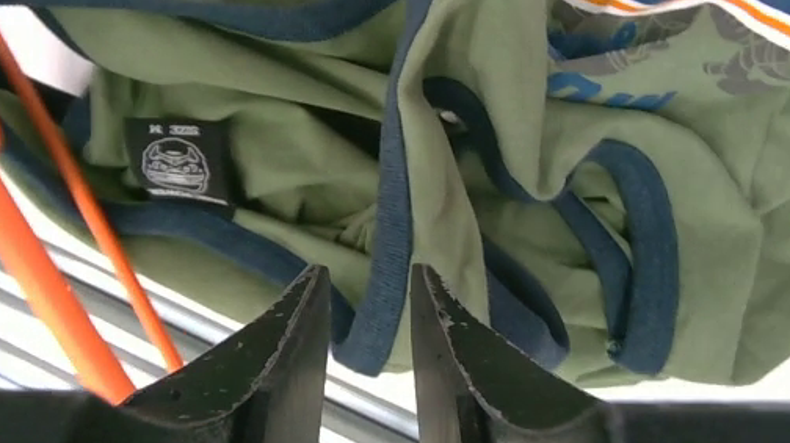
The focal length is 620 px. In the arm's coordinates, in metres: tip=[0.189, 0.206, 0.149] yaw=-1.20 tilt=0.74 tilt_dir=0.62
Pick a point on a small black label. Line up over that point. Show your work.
Small black label: pixel (181, 157)
Spot straight below the gripper: (395, 239)
Gap right in the picture ~ -0.091 m
Gap up in the picture ~ 0.017 m
Picture right, in the arm's axes = (cos(yaw), sin(yaw)) = (cos(-1.20), sin(-1.20)) = (0.362, -0.932)
Picture up, in the arm's axes = (-sin(yaw), cos(yaw)) = (0.932, 0.362)
Move = gap right * picture right + gap up * picture up = -0.091 * (0.362, -0.932) + 0.017 * (0.932, 0.362) = (-0.017, 0.091) m
New position = tip + move = (0.189, 0.206) + (-0.017, 0.091) = (0.172, 0.297) m
Distance to move = sqrt((-0.017)**2 + 0.091**2) = 0.093 m
Lined up to begin with (within 0.02 m)? 0.093 >= 0.02, so no
